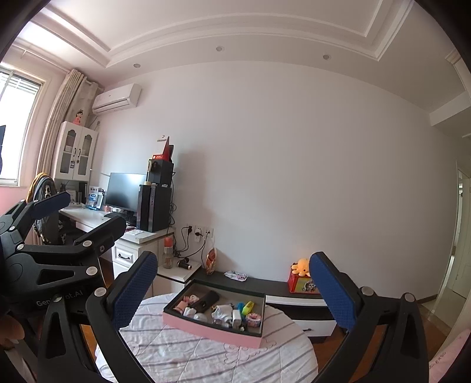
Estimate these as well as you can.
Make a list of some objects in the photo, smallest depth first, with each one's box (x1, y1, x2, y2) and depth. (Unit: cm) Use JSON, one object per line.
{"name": "yellow toy", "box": [241, 301, 255, 316], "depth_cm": 52.7}
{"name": "red box", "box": [288, 272, 320, 294], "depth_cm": 126.4}
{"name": "yellow toy", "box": [291, 258, 310, 278], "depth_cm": 128.1}
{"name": "black speaker", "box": [136, 185, 151, 231], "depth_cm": 133.0}
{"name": "black speaker", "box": [147, 159, 174, 187], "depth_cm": 139.0}
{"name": "black computer tower", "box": [147, 185, 172, 232], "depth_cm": 140.6}
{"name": "red box", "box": [152, 135, 170, 161], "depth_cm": 141.5}
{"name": "black computer monitor", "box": [105, 173, 146, 212], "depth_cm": 159.6}
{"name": "white air conditioner", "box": [92, 84, 141, 115], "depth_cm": 163.7}

